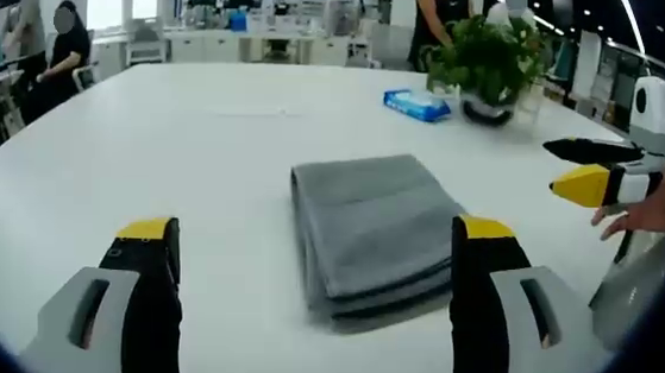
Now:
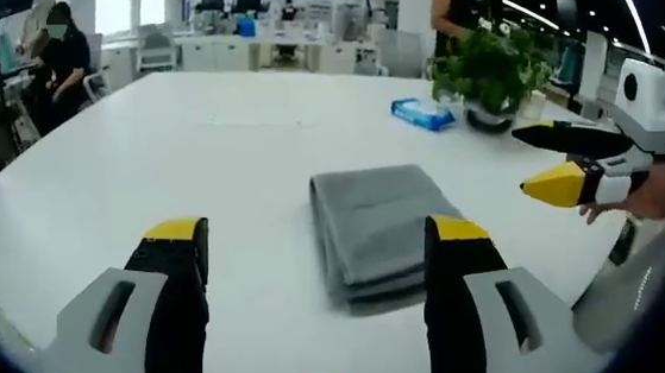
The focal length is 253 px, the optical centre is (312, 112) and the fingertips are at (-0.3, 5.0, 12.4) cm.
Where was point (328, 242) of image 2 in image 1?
[309, 244]
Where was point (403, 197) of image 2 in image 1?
[399, 191]
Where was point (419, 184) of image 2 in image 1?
[415, 176]
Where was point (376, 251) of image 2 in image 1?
[366, 255]
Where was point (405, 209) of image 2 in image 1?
[401, 205]
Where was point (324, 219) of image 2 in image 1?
[305, 215]
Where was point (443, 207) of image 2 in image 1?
[444, 201]
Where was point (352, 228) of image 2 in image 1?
[339, 227]
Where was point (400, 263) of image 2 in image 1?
[396, 270]
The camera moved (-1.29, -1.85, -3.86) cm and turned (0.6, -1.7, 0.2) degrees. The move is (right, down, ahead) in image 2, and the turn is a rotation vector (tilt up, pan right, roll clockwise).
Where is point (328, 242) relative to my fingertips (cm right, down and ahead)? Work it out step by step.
In image 1: (309, 244)
Lens distortion: too large to triangulate
Estimated depth ≈ 24.3 cm
Right of the camera ≈ 1.8 cm
Down from the camera ≈ 13.9 cm
Offset = (right, down, depth) − fingertips = (1.8, 13.9, 24.3) − (-0.3, 5.0, 12.4) = (2.1, 8.9, 11.9) cm
Is that point where the fingertips would close? no
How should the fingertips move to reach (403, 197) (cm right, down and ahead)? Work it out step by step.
In image 1: (399, 191)
Lens distortion: small
Corrected for the turn = (399, 191) rotated by (-0.6, 1.7, -0.2) degrees = (408, 194)
Parallax in x = 408 − 403 = 5 px, too small to triangulate
Estimated depth ≈ 28.9 cm
Right of the camera ≈ 11.5 cm
Down from the camera ≈ 10.7 cm
Offset = (right, down, depth) − fingertips = (11.5, 10.7, 28.9) − (-0.3, 5.0, 12.4) = (11.8, 5.7, 16.5) cm
Is that point where the fingertips would close? no
